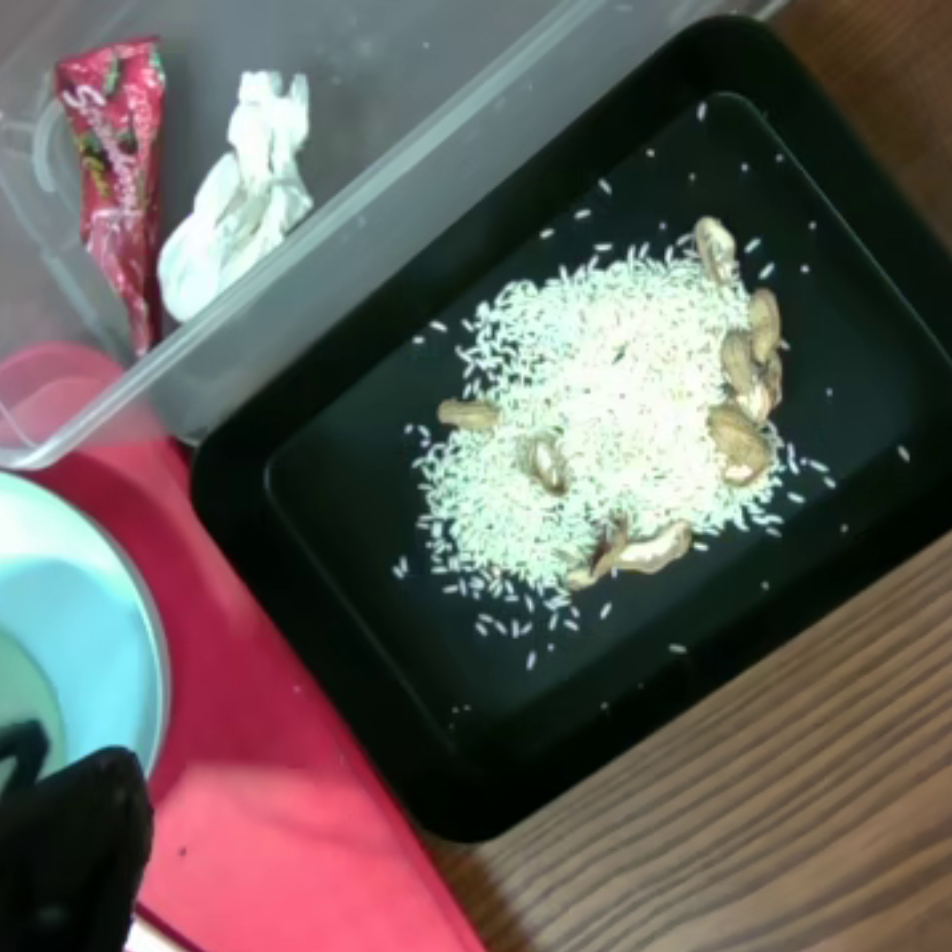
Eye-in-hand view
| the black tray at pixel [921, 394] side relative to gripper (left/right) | right |
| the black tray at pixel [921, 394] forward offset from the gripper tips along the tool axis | 9 inches |
